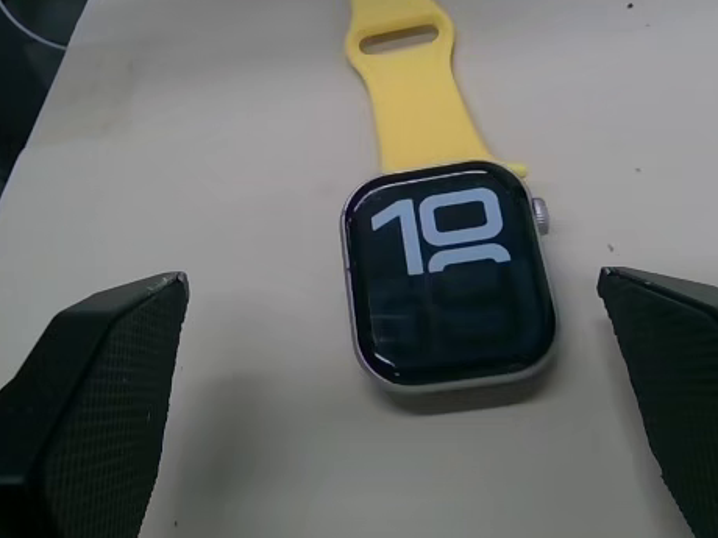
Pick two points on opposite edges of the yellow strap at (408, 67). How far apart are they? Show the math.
Real size ~ 2.1 cm
Edge pixels: (364, 81), (449, 55)
Size in pixels = sqrt((449 - 364)**2 + (81 - 55)**2) = 89 px
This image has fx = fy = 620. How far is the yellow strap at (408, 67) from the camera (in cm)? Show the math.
Distance from the camera = focal length * real size / size in pixels = 620 * 2.1 / 89 = 14.6 cm
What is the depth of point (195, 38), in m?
0.178
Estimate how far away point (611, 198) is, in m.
0.120
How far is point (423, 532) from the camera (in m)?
0.091
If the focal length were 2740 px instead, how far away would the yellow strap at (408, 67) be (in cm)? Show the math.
Distance from the camera = focal length * real size / size in pixels = 2740 * 2.1 / 89 = 64.7 cm
